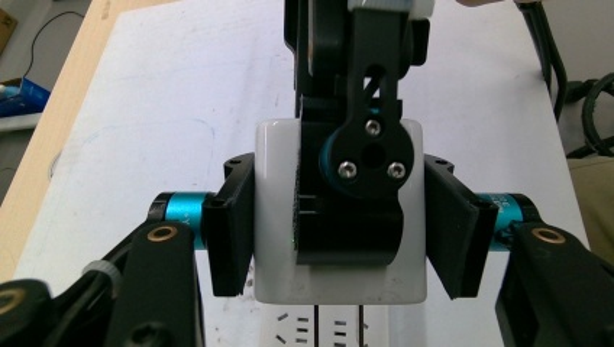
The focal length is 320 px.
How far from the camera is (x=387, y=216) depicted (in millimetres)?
84

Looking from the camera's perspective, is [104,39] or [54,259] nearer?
[54,259]

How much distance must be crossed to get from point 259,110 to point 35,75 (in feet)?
6.512

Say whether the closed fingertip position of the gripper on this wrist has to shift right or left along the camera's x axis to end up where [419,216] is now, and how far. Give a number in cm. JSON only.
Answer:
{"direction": "right", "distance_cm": 2.4}

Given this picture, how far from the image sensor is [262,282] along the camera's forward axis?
94 mm

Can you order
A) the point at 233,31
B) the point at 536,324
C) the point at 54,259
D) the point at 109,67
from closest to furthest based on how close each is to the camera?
the point at 536,324 < the point at 54,259 < the point at 233,31 < the point at 109,67

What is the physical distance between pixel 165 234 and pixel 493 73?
29.9cm

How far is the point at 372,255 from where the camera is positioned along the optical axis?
8.6 cm

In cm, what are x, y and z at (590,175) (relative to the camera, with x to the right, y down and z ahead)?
(32.7, 0.2, 36.0)

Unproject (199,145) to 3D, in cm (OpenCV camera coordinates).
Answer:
(-11.1, -2.9, 32.3)

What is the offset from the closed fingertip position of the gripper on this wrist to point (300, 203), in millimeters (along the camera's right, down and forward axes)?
(-11, 0, -30)

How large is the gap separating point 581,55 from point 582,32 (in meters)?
0.086

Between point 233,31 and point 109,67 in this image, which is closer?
point 233,31

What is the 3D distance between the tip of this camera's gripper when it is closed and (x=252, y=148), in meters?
0.204

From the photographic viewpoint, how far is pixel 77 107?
41.4 cm

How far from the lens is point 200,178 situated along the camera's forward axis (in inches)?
12.08

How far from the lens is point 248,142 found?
1.013 ft

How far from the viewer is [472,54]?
0.286 metres

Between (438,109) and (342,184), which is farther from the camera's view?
(438,109)

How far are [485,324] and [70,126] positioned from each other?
0.499 metres

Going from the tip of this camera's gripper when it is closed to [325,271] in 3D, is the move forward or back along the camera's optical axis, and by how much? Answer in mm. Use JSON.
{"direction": "back", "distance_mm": 20}

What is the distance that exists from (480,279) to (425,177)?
3.3 centimetres

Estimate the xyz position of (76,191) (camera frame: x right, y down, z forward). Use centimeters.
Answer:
(-25.3, 2.0, 34.1)

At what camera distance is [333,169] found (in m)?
0.075

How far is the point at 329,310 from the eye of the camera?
20.9 centimetres

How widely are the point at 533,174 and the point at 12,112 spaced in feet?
6.645

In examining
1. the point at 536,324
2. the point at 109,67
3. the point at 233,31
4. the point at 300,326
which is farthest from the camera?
the point at 109,67
